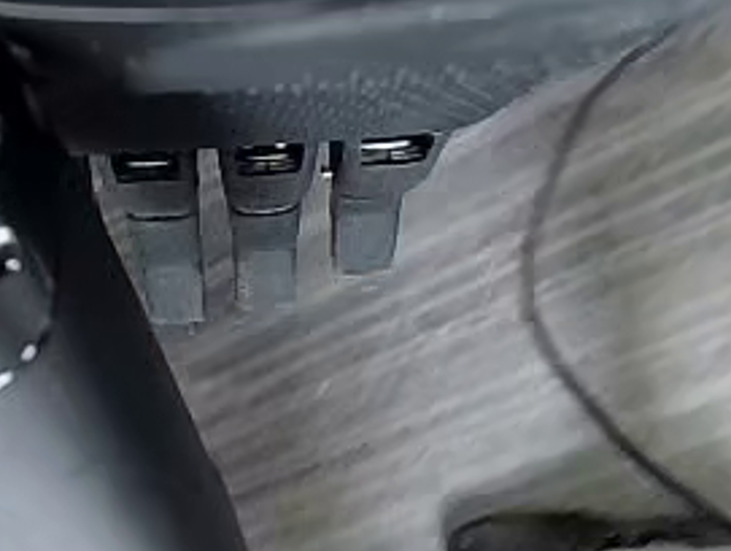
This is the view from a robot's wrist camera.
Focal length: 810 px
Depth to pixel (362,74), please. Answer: 0.071 meters
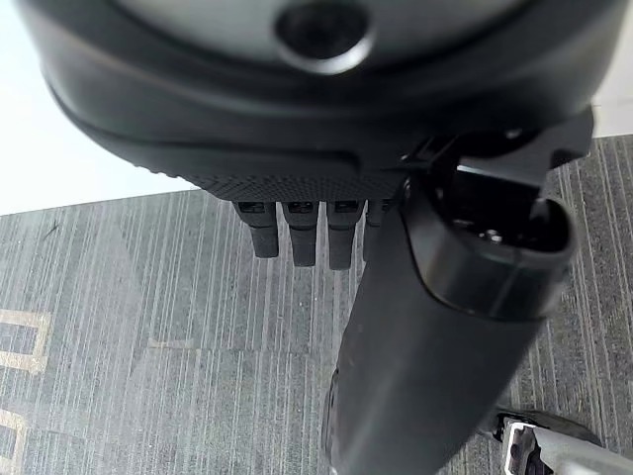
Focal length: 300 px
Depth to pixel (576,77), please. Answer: 0.048 meters
